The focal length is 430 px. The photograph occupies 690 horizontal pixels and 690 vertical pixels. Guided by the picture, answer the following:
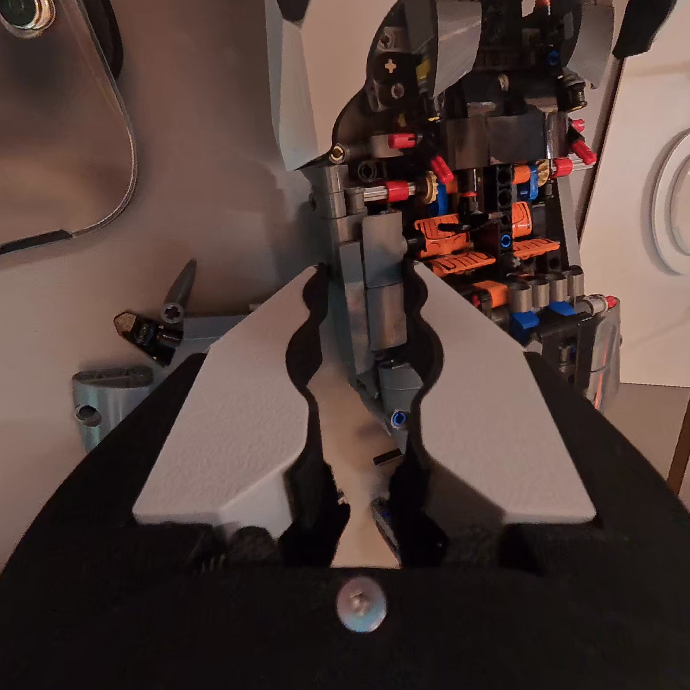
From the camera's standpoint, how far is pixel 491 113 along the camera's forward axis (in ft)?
0.448

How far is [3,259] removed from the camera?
138 mm

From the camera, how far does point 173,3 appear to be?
0.132m

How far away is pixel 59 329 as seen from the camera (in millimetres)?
149

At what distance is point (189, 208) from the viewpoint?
151 millimetres

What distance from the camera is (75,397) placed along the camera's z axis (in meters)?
0.149

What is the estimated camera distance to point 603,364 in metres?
0.160

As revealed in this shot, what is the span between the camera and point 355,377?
0.168m

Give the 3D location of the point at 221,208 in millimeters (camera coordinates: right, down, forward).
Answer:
(-44, -51, 155)

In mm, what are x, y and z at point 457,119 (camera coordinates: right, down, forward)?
(38, -76, 134)

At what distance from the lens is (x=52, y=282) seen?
144 mm

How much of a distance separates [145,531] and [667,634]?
68 mm

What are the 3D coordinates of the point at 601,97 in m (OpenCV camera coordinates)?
(0.131, -0.127, 0.199)
